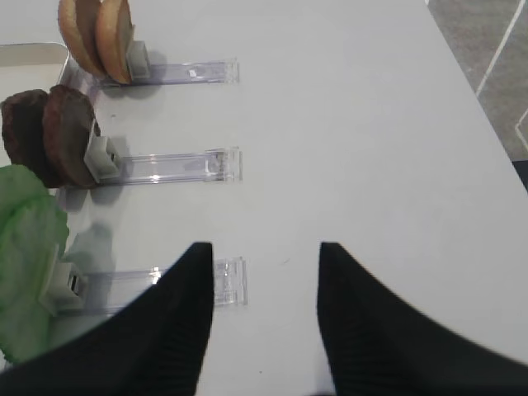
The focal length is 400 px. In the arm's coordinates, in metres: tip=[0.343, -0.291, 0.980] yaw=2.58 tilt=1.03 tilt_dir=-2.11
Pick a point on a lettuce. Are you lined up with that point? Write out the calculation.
Lettuce: at (29, 256)
Spot straight below the gripper: below the image
Error right in the image ≈ -0.160 m
Error up in the image ≈ 0.070 m
Image right, in the arm's axes = (cos(yaw), sin(yaw)) = (cos(2.58), sin(2.58)) = (-0.846, 0.533)
Image up, in the arm's axes = (-sin(yaw), cos(yaw)) = (-0.533, -0.846)
Move = error right × image right + error up × image up = -0.160 × (-0.846, 0.533) + 0.070 × (-0.533, -0.846) = (0.098, -0.145) m
Goal = tip + move = (0.343, -0.291) + (0.098, -0.145) = (0.441, -0.436) m
Distance to move = √(0.098² + (-0.145)²) = 0.175 m
Lined up (within 0.02 m)? 0.175 ≥ 0.02, so no
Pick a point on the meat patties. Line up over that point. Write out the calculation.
Meat patties: at (49, 136)
Spot straight below the gripper: below the image
Error right in the image ≈ -0.175 m
Error up in the image ≈ 0.169 m
Image right, in the arm's axes = (cos(yaw), sin(yaw)) = (cos(2.58), sin(2.58)) = (-0.846, 0.533)
Image up, in the arm's axes = (-sin(yaw), cos(yaw)) = (-0.533, -0.846)
Move = error right × image right + error up × image up = -0.175 × (-0.846, 0.533) + 0.169 × (-0.533, -0.846) = (0.058, -0.236) m
Goal = tip + move = (0.343, -0.291) + (0.058, -0.236) = (0.401, -0.527) m
Distance to move = √(0.058² + (-0.236)²) = 0.243 m
Already lined up (within 0.02 m)? 0.243 ≥ 0.02, so no
